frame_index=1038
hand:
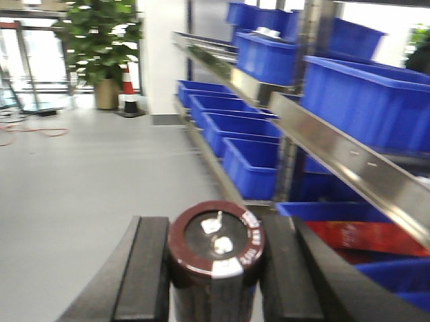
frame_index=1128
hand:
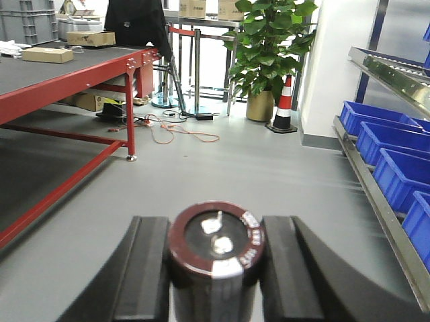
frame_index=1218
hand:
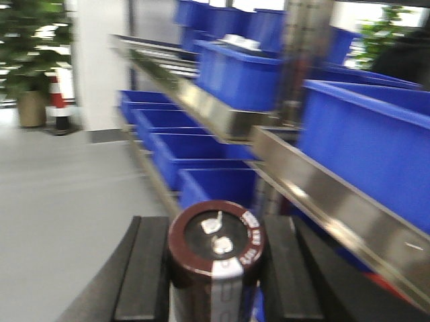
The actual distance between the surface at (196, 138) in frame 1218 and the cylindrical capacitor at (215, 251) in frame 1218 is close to 1.83 m.
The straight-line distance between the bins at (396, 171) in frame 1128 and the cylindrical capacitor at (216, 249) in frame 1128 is 1.58 m.
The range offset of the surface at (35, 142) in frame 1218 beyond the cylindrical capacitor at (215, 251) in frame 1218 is 2.67 m.
